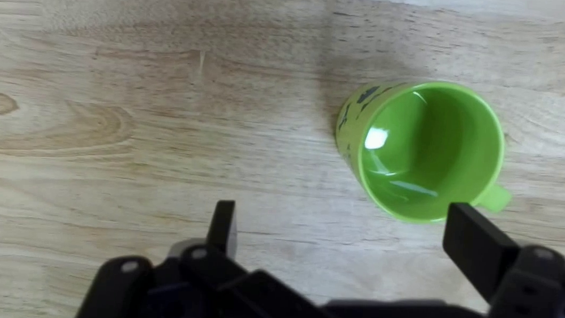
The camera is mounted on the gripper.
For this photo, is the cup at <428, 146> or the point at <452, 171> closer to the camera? point at <452, 171>
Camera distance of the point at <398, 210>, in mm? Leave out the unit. 248
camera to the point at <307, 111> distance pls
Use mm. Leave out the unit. 321
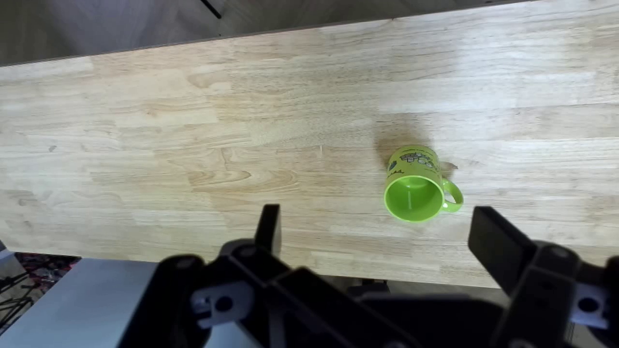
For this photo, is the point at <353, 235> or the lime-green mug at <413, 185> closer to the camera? lime-green mug at <413, 185>
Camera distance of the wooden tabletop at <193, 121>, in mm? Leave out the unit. 651
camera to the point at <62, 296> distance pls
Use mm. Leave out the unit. 1269
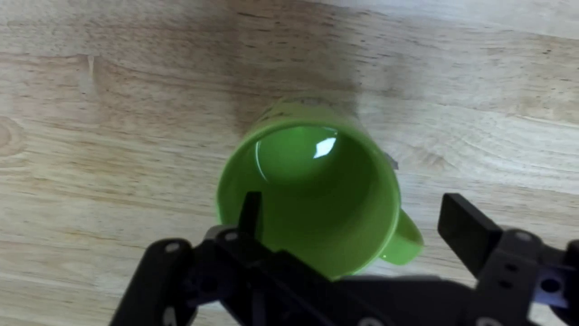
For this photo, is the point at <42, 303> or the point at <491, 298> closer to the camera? point at <491, 298>
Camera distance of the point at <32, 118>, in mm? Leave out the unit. 243
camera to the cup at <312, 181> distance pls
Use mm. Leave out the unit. 244
